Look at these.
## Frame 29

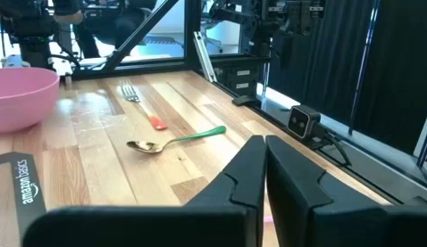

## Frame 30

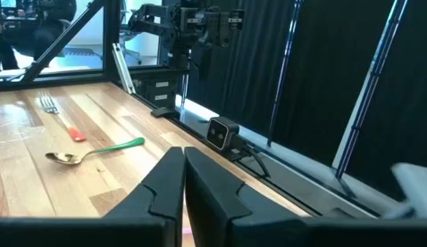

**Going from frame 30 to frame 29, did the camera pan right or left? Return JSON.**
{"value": "left"}

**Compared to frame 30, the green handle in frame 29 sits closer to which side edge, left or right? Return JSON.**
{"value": "right"}

